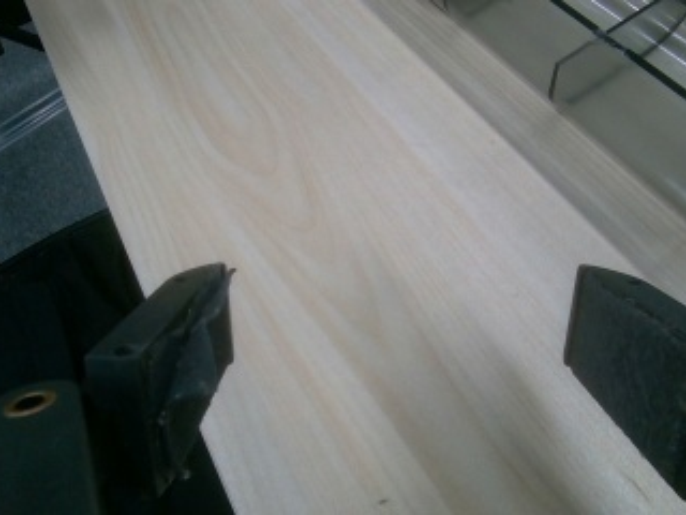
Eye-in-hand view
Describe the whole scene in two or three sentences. Two dark gripper fingers are held open above a pale wooden surface with visible grain, and nothing is between them. A see-through object with dark edges is partly in view at the upper right. Dark grey-blue flooring and black items show on the left.
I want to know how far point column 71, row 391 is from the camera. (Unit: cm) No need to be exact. 6
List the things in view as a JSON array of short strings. ["pale wooden surface", "left gripper finger", "right gripper finger", "see-through object with dark edges", "dark grey-blue floor"]
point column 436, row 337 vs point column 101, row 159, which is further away point column 101, row 159
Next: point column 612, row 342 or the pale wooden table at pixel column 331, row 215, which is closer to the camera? point column 612, row 342
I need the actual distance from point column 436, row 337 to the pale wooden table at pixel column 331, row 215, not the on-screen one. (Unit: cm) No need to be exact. 6
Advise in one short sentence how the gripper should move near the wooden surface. Lower the gripper slowly and stop before the fingers press into or scrape the wood.
